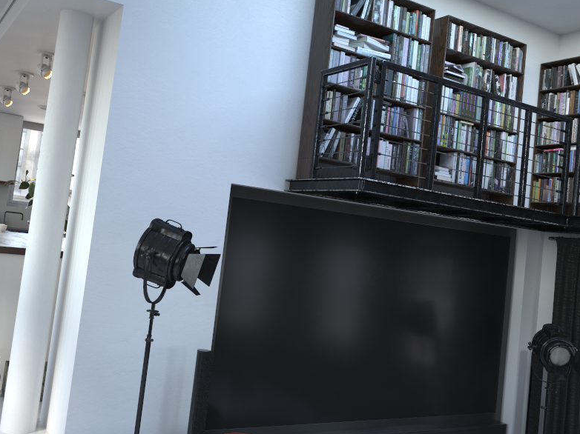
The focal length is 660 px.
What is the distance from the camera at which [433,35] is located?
5.76 m

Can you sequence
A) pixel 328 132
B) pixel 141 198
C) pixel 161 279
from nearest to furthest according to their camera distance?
pixel 161 279 < pixel 141 198 < pixel 328 132

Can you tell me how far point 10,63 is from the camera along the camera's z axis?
263 inches

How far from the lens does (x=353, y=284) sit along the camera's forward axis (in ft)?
18.7

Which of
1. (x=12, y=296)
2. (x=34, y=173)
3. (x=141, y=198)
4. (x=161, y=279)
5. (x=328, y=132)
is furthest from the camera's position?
(x=34, y=173)

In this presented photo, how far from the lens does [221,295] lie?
5032 millimetres

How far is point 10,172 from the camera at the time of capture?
34.3ft

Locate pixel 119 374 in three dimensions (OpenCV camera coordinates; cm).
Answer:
(-115, 107, 452)

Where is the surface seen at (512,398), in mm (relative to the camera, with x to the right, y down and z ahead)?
(2223, 1812, 6646)

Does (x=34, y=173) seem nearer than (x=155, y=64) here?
No

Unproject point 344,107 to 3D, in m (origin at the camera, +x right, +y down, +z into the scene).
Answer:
(0.43, -0.86, 5.11)

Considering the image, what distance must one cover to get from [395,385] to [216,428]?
1.76 meters

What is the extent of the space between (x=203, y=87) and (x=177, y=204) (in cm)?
88

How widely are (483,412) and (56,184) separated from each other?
4575mm

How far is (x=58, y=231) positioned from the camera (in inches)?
185

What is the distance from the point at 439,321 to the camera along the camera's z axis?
20.4 ft

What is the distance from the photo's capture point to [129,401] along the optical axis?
4567 millimetres

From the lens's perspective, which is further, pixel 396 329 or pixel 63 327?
pixel 396 329

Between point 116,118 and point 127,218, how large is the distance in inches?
26.9

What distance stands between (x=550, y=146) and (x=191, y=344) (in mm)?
4118

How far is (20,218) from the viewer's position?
35.9 ft

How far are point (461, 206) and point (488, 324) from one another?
2.15m

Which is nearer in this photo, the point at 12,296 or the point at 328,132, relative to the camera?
the point at 328,132
